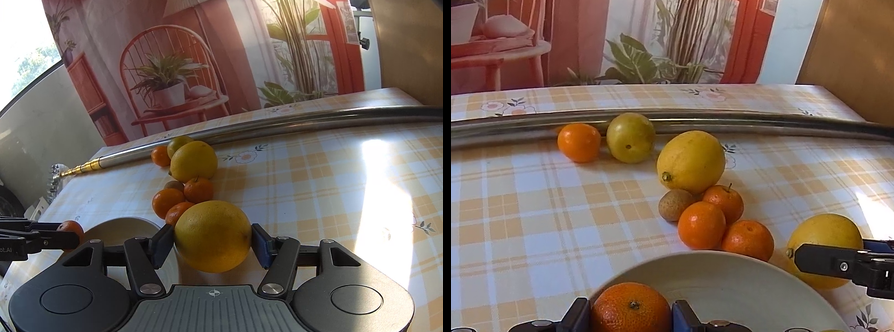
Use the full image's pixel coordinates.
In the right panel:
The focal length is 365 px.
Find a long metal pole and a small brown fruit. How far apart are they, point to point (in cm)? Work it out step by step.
Long metal pole: pixel (489, 132), depth ≈ 32.1 cm
Small brown fruit: pixel (674, 203), depth ≈ 28.0 cm
Difference in the image plane ≈ 18.2 cm
Depth difference = 32.1 − 28.0 = 4.1 cm
Straight-line distance = √(difference in the image plane² + depth difference²) = √(18.2² + 4.1²) = 18.7 cm
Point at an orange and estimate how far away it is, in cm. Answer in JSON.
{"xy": [630, 321], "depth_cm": 13.3}
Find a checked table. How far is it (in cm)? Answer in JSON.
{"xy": [465, 223], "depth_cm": 26.2}
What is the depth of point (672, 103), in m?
0.449
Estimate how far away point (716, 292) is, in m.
0.235
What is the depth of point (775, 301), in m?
0.231
